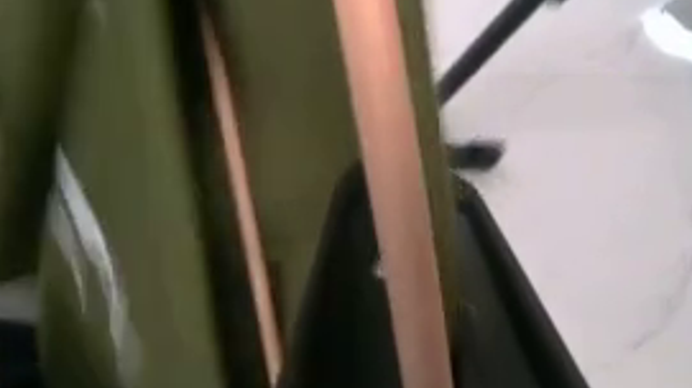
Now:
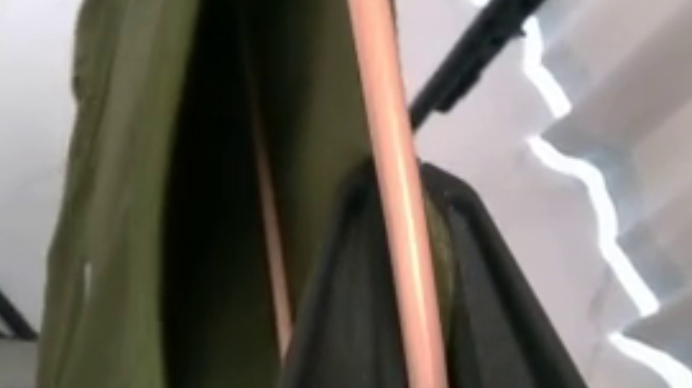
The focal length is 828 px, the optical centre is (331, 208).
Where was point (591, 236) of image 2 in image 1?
out of view
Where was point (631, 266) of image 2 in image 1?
out of view
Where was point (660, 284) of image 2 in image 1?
out of view
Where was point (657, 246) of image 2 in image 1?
out of view
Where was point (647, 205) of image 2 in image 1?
out of view
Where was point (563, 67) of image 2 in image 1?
out of view
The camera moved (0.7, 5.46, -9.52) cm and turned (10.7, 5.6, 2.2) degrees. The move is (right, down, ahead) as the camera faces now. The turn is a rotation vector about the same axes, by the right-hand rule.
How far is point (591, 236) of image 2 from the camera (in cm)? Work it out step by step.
In image 1: out of view, so can't triangulate
Depth ≈ 155.7 cm
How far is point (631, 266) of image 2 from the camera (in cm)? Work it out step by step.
In image 1: out of view, so can't triangulate
Depth ≈ 152.3 cm
